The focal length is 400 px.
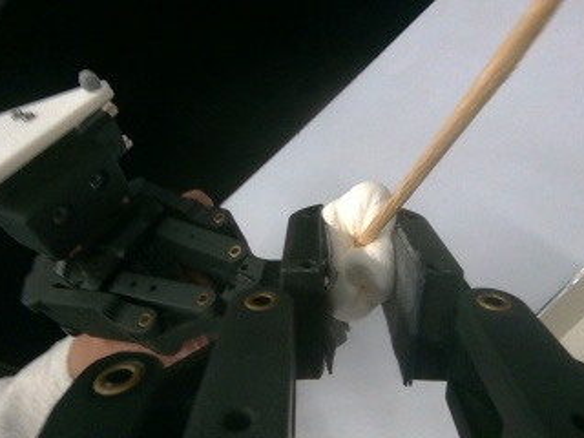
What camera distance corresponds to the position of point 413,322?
7.5 cm

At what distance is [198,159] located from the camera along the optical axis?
1.101 meters

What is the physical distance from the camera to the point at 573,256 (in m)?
0.197

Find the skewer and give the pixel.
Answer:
(458,114)

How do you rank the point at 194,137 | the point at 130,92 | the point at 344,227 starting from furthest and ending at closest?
the point at 194,137
the point at 130,92
the point at 344,227

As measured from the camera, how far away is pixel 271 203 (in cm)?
40.9

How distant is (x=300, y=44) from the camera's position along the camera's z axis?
3.260 ft

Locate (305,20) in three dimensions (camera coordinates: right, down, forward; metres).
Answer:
(0.035, -0.486, 0.969)

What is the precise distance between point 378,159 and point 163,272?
229 millimetres

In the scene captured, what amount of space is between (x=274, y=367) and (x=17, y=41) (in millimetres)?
1079

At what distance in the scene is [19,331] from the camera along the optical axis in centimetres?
119.1

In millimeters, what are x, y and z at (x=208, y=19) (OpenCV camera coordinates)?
(-190, -462, 924)

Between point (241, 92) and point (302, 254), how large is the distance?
1.014m

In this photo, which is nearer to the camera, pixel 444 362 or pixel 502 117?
pixel 444 362

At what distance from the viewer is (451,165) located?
0.285 m

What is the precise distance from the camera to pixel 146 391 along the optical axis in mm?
54

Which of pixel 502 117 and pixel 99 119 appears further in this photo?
pixel 502 117

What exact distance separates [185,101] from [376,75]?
2.292ft
